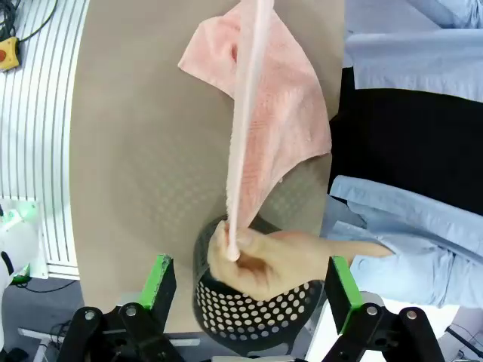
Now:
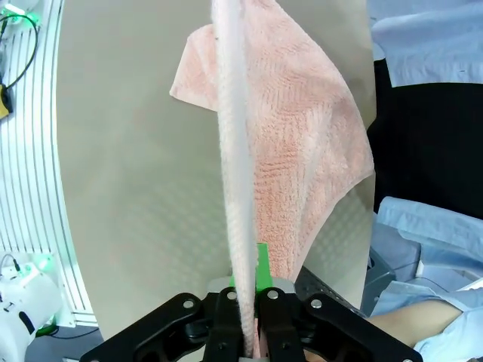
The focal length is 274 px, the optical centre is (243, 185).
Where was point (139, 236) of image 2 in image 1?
[132, 183]
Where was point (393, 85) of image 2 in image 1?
[356, 87]
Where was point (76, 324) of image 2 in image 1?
[49, 276]
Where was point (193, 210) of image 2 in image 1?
[182, 165]
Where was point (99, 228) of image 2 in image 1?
[97, 173]
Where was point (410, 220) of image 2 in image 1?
[357, 193]
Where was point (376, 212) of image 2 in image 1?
[329, 187]
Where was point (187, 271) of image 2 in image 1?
[169, 219]
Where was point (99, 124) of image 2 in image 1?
[113, 82]
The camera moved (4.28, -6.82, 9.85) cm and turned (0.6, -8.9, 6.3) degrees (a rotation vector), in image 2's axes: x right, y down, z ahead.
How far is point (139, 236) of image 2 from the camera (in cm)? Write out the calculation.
In image 1: (132, 183)
Lens distortion: too large to triangulate
Estimated depth ≈ 45.3 cm
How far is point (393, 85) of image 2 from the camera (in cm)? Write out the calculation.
In image 1: (356, 87)
Lens distortion: too large to triangulate
Estimated depth ≈ 43.0 cm
